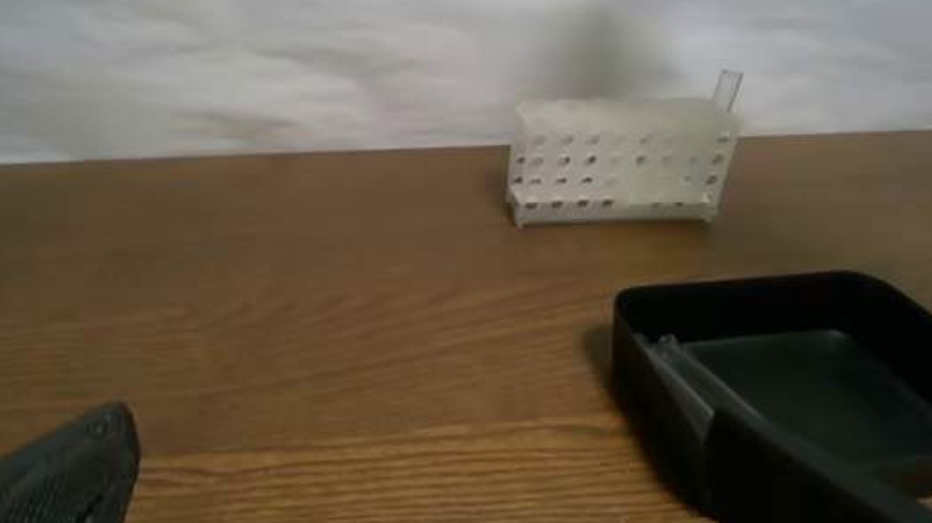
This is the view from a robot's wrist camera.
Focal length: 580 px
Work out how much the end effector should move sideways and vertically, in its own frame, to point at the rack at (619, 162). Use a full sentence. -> To line the gripper up with the rack at (619, 162) in its own frame, it should move 5.6 inches to the right and 3.6 inches down.
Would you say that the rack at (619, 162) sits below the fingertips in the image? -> No.
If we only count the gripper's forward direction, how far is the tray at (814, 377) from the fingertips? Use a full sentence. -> The tray lies ahead of the gripper tips, along the gripper axis, by 8.4 inches.
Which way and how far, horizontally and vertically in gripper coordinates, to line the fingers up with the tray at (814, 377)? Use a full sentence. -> The sideways and vertical offset from the gripper's axis to the tray at (814, 377) is 8.9 inches to the right and 6.4 inches down.
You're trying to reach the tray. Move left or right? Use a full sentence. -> Horizontally, the tray is offset from the gripper to the right.
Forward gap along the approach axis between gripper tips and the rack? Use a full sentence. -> The axial distance from the jaws to the rack is 15.3 inches.
